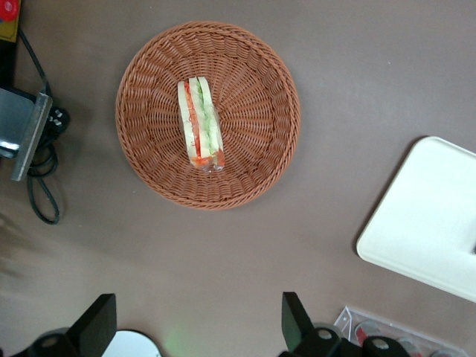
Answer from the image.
width across the basket at (257, 161): 0.292 m
the basket at (257, 161) distance from lens: 0.517 m
